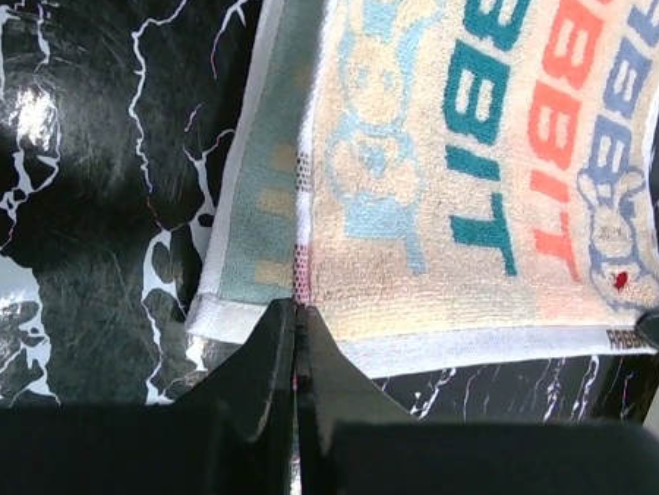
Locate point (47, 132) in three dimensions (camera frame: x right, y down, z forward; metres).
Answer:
(-0.074, -0.030, 0.146)

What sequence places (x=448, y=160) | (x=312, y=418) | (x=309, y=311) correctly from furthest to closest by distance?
(x=448, y=160), (x=309, y=311), (x=312, y=418)

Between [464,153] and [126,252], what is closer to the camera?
[126,252]

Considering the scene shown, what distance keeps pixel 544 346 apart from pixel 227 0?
0.606ft

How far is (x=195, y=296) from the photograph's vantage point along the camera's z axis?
18.7cm

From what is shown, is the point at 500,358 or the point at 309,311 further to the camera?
the point at 500,358

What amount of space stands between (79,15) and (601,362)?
417 millimetres

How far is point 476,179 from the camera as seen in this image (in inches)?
9.22

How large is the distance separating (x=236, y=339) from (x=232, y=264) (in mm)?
28

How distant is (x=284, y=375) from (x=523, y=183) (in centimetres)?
19.5

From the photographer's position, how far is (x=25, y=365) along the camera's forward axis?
0.161 m

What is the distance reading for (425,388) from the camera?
0.294 m

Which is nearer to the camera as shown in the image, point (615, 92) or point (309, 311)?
point (309, 311)

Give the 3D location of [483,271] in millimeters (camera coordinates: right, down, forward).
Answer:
(61, 10, 229)

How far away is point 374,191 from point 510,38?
0.097 m

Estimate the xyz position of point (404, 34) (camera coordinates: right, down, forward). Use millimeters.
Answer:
(26, -74, 199)

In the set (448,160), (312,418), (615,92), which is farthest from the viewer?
(615,92)

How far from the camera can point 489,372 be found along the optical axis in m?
0.330

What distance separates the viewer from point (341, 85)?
0.610 ft

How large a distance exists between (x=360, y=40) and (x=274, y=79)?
3.5cm

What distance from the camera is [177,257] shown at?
182 mm

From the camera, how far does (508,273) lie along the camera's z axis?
24.0cm

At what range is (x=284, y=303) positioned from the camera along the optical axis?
0.443ft
